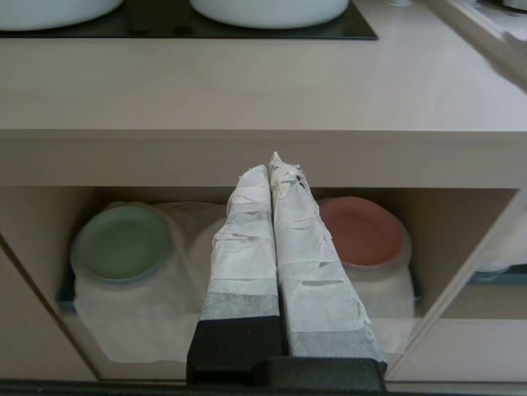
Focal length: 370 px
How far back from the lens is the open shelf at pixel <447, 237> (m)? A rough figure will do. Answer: 0.70 m
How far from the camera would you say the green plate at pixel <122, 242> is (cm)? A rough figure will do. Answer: 82 cm
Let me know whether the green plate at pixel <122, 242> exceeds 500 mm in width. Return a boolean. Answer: false
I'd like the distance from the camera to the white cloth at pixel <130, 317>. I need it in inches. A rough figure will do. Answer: 30 in
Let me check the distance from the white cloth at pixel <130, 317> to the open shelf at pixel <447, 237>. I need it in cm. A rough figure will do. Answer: 66 cm
